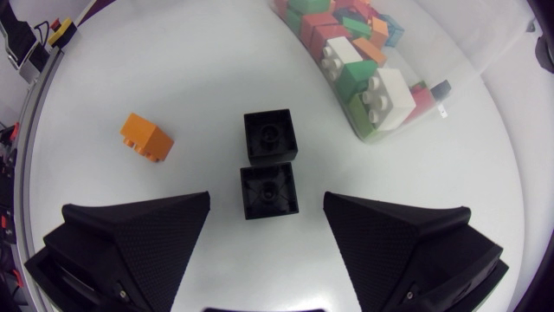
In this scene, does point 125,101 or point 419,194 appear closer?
point 419,194

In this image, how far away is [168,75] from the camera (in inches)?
6.93

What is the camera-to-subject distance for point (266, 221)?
0.424 ft

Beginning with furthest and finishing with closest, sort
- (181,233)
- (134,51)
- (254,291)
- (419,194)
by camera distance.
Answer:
(134,51)
(419,194)
(254,291)
(181,233)

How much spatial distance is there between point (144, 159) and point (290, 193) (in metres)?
0.123

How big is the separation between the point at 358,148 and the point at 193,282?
16.5 cm

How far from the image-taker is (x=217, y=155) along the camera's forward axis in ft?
0.478

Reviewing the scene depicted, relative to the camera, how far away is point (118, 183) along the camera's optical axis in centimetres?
13.5

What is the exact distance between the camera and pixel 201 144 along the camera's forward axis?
0.149 m

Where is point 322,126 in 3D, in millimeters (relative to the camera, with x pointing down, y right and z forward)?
(-16, 43, 155)

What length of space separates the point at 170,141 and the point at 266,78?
9.9 cm

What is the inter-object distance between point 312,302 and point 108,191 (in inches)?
7.60

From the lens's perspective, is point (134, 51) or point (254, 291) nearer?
point (254, 291)

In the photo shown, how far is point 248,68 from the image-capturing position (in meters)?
0.176

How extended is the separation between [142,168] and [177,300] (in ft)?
0.367

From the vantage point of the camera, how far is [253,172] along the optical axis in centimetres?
12.0

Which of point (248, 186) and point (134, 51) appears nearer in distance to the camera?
point (248, 186)

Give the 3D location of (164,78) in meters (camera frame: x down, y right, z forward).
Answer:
(-0.070, -0.108, 0.175)

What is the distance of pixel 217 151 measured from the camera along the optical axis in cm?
14.7

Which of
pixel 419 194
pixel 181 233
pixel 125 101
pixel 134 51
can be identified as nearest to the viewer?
pixel 181 233

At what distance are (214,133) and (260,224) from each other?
0.077 meters

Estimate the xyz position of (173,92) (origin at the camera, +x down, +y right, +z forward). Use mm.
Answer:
(-51, -91, 168)

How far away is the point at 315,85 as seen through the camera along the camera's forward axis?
17.0cm
